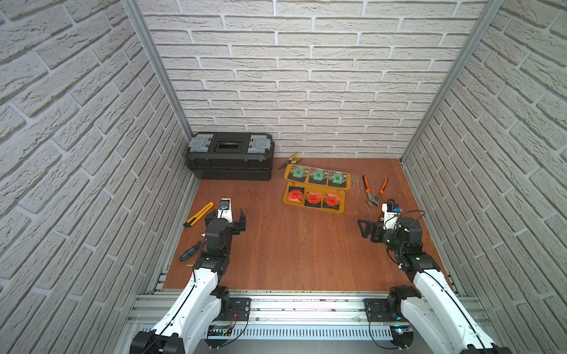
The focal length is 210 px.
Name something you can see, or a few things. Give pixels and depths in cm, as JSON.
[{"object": "yellow black small pliers", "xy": [292, 160], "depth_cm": 122.3}, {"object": "black plastic toolbox", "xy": [221, 156], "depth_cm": 100.7}, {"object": "orange handled groove pliers", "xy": [371, 200], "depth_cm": 104.4}, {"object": "yellow utility knife", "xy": [201, 213], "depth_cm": 98.8}]
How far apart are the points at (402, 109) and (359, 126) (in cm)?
20.8
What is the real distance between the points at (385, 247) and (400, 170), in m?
0.48
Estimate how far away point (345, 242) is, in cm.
92.0
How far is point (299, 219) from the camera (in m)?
0.99
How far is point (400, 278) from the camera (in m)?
0.84
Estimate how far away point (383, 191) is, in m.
1.08
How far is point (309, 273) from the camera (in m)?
0.84
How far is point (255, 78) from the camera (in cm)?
91.5
